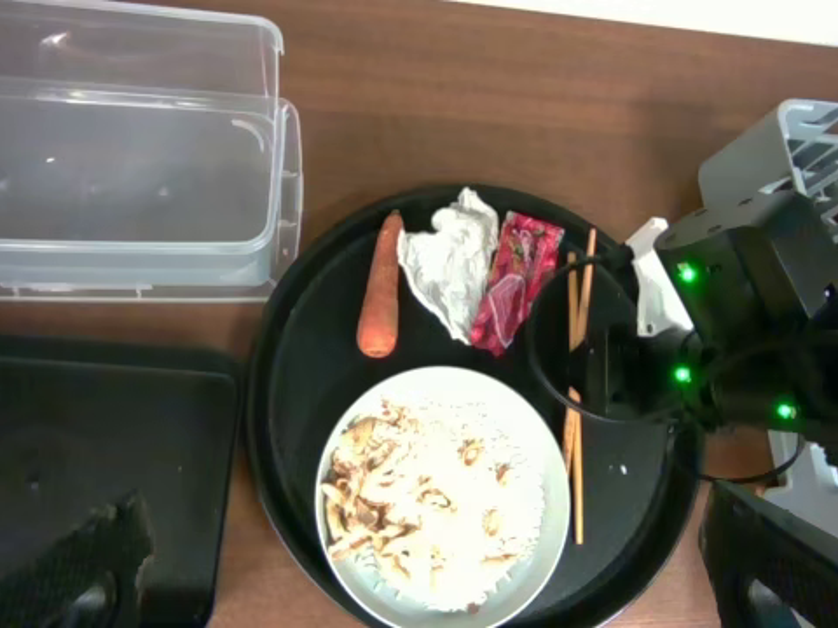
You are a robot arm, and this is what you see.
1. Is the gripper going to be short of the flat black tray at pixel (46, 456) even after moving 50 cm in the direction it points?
No
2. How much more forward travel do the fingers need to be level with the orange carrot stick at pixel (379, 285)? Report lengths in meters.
0.340 m
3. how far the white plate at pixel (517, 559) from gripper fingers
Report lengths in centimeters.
35.9 cm
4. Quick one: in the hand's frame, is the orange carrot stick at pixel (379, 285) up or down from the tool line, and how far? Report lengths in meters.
Down by 0.103 m
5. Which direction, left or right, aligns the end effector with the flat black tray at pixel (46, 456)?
Left
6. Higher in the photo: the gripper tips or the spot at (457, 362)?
The spot at (457, 362)
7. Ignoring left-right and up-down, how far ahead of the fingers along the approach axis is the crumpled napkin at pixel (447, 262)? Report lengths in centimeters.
37.3 cm
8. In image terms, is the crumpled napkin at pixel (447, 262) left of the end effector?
No
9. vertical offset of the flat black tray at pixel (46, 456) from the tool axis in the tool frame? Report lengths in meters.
Down by 0.188 m
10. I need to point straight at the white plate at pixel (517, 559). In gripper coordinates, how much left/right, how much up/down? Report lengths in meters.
Right by 0.064 m, down by 0.272 m
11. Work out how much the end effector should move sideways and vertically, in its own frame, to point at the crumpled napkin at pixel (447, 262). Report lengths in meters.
Right by 0.014 m, down by 0.096 m
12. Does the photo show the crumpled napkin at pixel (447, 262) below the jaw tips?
No
